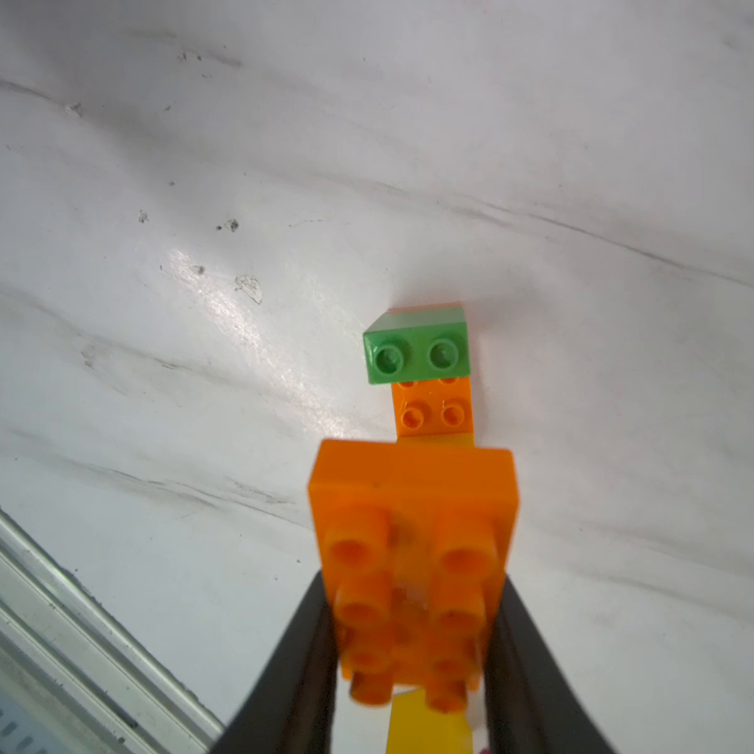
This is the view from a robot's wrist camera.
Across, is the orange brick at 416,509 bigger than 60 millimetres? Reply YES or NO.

NO.

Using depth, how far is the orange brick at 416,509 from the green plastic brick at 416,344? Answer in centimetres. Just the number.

6.7

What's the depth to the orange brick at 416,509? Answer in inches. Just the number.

2.6

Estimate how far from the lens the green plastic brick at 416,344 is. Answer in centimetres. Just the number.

12.8

